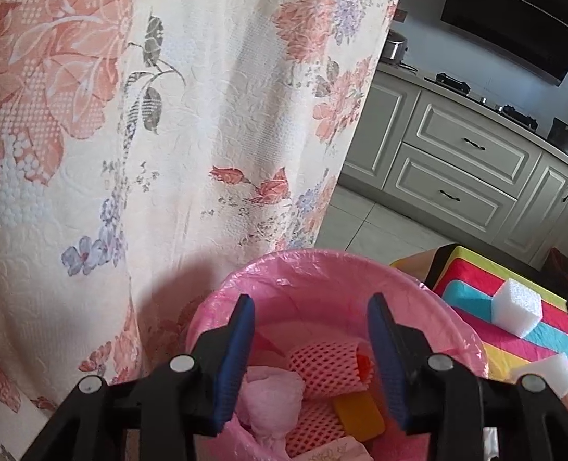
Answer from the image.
Looking at point x=137, y=13 and point x=430, y=9, what sits nearer the lens is point x=137, y=13.
Going straight from point x=216, y=29 to point x=137, y=13 covers 8.0 centimeters.
The range from the camera to point x=180, y=74 is 18.5 centimeters.
Point x=216, y=29 appears at a camera distance of 18.5 centimeters.
Of the two, point x=175, y=231 and point x=108, y=270, the farther is point x=175, y=231.
